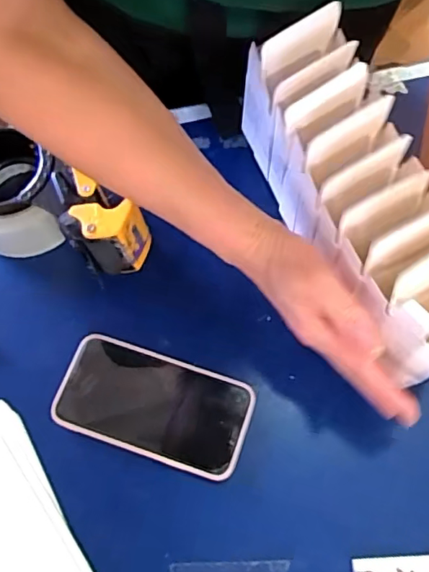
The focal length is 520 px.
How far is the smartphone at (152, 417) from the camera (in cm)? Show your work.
Opposite edges: (65, 376), (245, 437)
Physical size across the view ≈ 15.3 cm
Size in the image = sqrt((245 - 65)^2 + (437 - 376)^2) = 190 px
Distance = focal length * physical size / size in the image = 520 * 15.3 / 190 = 41.9 cm
